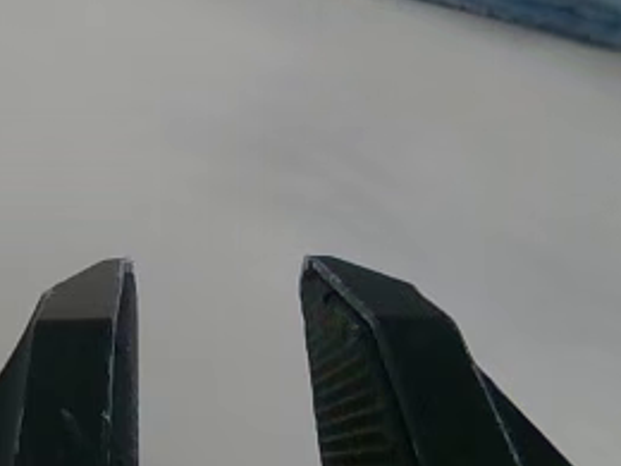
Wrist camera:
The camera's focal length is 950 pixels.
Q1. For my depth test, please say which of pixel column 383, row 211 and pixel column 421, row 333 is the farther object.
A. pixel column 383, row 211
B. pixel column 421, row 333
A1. A

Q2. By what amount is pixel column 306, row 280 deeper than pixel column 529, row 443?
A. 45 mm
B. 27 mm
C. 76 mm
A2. B

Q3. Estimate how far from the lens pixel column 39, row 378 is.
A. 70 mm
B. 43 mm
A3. A

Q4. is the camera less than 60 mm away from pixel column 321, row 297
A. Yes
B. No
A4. B

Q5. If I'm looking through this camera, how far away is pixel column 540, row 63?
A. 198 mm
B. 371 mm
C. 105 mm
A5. B

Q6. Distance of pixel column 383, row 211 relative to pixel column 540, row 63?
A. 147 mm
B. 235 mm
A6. A

